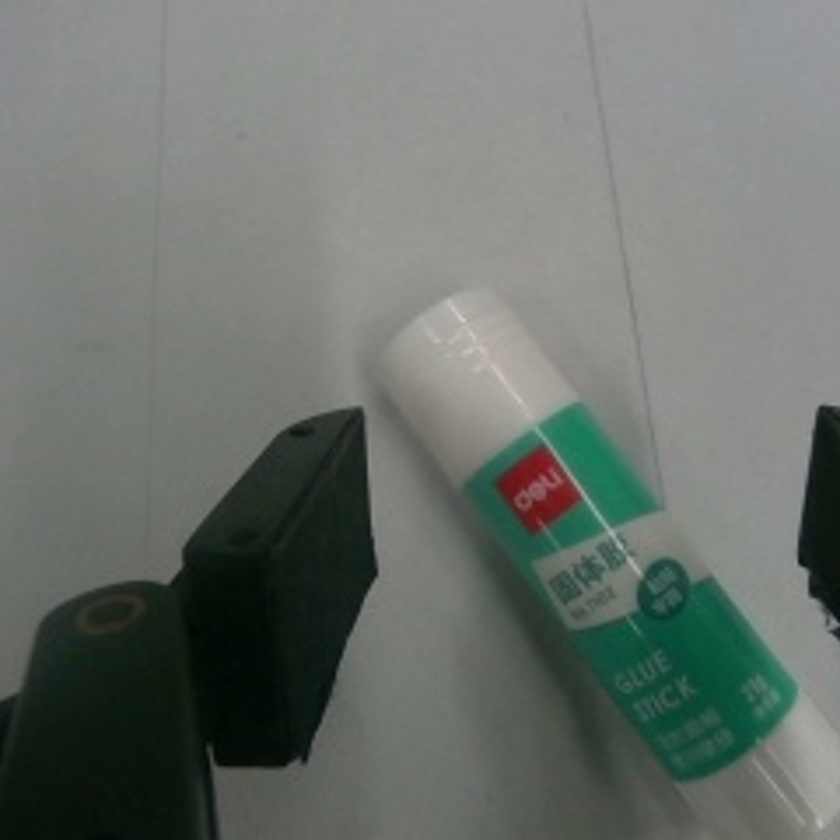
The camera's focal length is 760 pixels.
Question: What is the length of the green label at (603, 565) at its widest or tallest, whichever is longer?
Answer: Along its longest axis, the green label at (603, 565) measures 5.5 cm.

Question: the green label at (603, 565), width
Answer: The width of the green label at (603, 565) is 2.1 cm.

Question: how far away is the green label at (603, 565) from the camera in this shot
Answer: The green label at (603, 565) appears at a camera distance of 11.4 cm.

